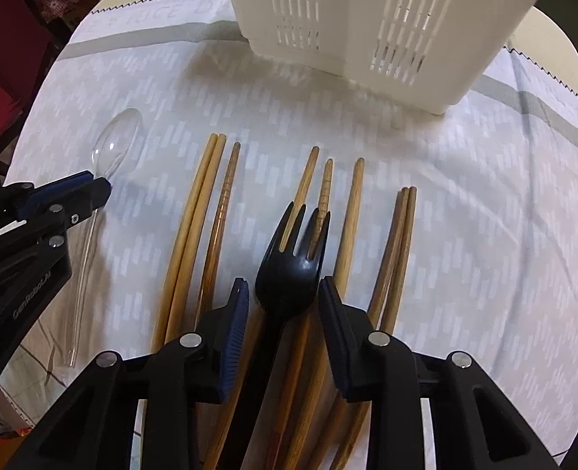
[request] Tell me the distance between the camera and the chopsticks at pixel (202, 210). (in mm)
[reply] 140
[request] Hey, which is nearer the camera, the white caddy at pixel (372, 10) or the surface at (195, 235)?
[reply] white caddy at pixel (372, 10)
[request] Depth estimate for the black fork at pixel (291, 275), please. (in mm)
[reply] 125
[request] the depth at the surface at (229, 133) in mm?
[reply] 147
[request] Distance from camera to the surface at (419, 72): does it exceed 54 millimeters? (Y/N)
[reply] Y
[request] How far is the surface at (450, 108) from where the picture was taken in mm?
[reply] 139
[request] Distance of the surface at (183, 291) from the lens in mm?
[reply] 136
